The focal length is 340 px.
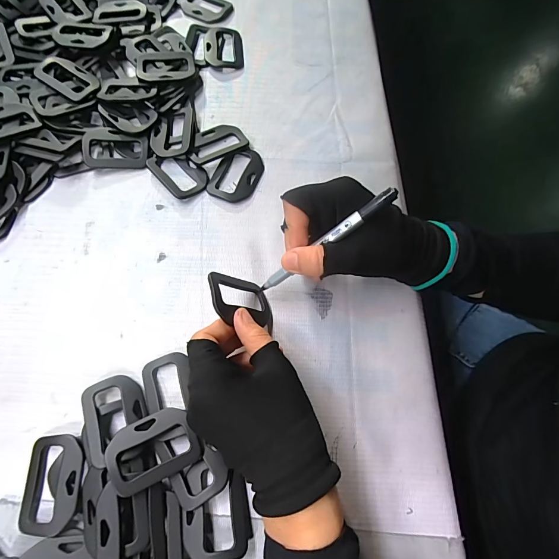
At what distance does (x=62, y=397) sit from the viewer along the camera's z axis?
0.253m

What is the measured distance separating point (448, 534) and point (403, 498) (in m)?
0.034

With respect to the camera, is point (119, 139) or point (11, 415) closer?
point (11, 415)

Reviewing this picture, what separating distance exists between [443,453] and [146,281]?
26.6 cm

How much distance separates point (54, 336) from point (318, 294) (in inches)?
8.71

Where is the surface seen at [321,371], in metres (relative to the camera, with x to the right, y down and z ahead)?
(0.032, 0.072, 0.268)

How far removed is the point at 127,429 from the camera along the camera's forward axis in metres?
0.231

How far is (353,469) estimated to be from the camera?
243mm

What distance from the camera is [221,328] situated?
0.233 m

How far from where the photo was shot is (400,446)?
0.822 feet

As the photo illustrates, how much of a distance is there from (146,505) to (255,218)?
0.779 ft

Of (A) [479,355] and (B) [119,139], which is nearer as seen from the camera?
(B) [119,139]

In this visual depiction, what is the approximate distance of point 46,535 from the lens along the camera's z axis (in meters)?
0.211

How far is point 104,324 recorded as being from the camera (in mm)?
274

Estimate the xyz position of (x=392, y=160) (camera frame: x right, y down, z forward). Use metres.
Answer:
(0.110, -0.117, 0.347)

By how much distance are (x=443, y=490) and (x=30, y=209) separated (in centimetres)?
41.6

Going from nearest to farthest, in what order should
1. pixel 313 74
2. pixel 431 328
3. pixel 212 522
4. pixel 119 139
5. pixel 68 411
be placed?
pixel 212 522 → pixel 68 411 → pixel 119 139 → pixel 313 74 → pixel 431 328

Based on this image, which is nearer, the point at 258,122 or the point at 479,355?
the point at 258,122

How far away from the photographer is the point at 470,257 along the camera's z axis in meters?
0.275

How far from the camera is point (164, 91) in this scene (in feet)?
1.152

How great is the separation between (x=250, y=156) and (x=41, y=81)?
22.6 centimetres

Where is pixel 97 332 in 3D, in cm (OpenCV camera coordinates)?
(-15.0, 4.4, 27.1)

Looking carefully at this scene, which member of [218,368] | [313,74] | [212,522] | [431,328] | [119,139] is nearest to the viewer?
[218,368]
